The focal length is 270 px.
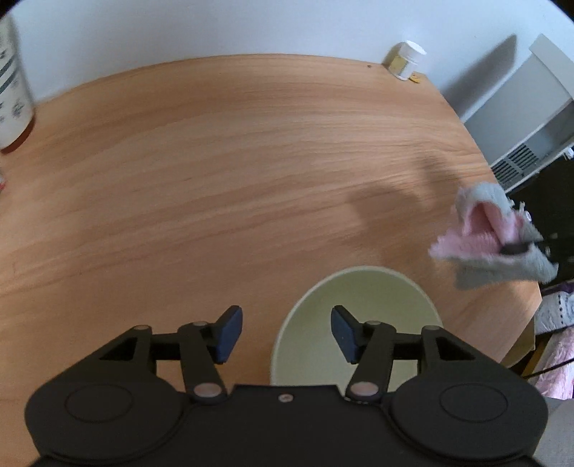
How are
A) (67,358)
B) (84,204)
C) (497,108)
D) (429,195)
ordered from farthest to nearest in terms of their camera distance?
(497,108) → (429,195) → (84,204) → (67,358)

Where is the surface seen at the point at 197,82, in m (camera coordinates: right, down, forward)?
(-0.098, -0.178, 0.250)

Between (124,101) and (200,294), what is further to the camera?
(124,101)

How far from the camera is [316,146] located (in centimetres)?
25.6

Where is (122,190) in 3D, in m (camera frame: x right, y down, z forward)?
(-0.134, -0.043, 0.190)

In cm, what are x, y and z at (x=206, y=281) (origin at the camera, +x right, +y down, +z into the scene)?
(-5.6, 2.8, 18.5)

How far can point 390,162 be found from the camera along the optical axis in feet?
0.913

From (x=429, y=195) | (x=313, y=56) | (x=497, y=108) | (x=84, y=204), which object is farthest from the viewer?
(x=497, y=108)

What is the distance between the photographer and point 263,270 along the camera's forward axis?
19.9 centimetres

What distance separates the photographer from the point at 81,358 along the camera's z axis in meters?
0.139

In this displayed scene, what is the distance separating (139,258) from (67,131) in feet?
0.565

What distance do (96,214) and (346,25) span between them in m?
0.381

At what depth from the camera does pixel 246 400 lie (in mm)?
55

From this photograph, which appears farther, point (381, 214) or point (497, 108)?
point (497, 108)

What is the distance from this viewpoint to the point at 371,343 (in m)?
0.081

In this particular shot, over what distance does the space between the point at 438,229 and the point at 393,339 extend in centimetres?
22.9

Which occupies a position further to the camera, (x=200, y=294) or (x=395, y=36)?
(x=395, y=36)

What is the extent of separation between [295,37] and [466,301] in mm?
390

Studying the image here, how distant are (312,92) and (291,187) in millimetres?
146

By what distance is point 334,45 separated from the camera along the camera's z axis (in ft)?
1.025

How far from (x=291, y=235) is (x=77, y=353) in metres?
0.195

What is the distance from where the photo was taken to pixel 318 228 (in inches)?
8.82

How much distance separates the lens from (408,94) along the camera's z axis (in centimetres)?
35.4
